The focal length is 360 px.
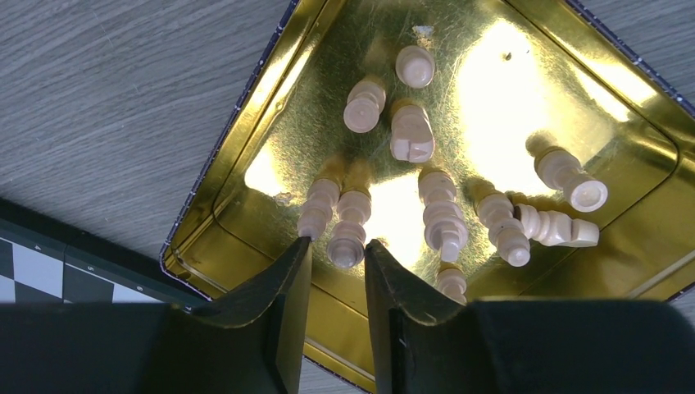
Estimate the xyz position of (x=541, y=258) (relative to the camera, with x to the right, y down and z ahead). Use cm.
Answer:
(10.5, 3.0, 18.6)

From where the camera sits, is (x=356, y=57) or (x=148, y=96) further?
(x=148, y=96)

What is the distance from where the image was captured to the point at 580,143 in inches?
6.24

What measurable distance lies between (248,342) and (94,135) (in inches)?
7.64

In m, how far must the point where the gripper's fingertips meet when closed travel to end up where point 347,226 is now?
0.009

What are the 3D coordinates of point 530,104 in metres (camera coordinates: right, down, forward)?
(0.082, -0.042, 0.154)

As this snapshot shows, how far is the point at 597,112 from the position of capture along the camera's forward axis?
15.2 centimetres

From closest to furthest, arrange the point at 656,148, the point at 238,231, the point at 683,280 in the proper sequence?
1. the point at 683,280
2. the point at 656,148
3. the point at 238,231

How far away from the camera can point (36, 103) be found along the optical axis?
18.7cm

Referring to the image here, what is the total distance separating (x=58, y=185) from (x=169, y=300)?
0.095 meters

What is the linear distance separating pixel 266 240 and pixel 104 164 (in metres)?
0.101

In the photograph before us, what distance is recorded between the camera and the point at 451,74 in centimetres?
15.2

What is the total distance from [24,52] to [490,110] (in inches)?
8.99

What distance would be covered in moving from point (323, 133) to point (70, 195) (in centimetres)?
16.3

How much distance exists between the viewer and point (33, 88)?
7.23 inches

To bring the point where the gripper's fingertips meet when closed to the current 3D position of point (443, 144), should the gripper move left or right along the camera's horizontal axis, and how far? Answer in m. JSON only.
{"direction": "right", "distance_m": 0.050}

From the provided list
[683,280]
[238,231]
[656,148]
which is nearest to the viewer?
[683,280]

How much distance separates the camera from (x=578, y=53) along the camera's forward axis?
140mm

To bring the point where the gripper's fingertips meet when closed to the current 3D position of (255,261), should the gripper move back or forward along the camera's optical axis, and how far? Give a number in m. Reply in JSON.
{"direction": "forward", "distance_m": 0.050}

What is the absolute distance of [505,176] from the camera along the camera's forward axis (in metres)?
0.170

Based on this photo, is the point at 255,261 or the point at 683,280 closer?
the point at 683,280

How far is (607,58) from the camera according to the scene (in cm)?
13.8

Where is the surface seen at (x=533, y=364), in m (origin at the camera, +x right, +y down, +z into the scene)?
(0.016, 0.014, 0.030)

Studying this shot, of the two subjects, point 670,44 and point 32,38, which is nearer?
point 670,44

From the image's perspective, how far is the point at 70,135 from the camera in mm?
194

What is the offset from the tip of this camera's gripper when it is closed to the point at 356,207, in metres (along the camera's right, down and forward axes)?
(0.010, -0.015, 0.019)

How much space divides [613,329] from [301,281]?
3.31 inches
